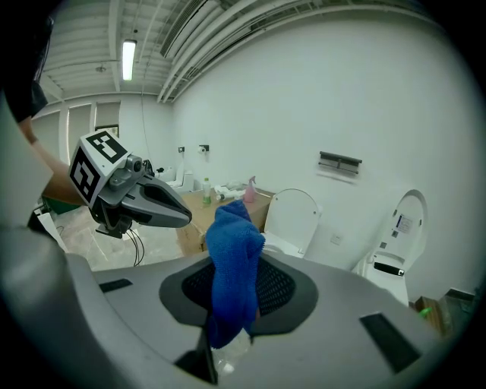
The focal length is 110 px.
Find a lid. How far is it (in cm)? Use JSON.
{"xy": [292, 214], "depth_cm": 78.0}
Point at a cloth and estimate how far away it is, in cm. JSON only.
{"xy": [231, 266], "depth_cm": 7.3}
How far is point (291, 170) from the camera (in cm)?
96.9
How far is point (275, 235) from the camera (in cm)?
87.0
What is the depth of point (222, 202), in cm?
89.2
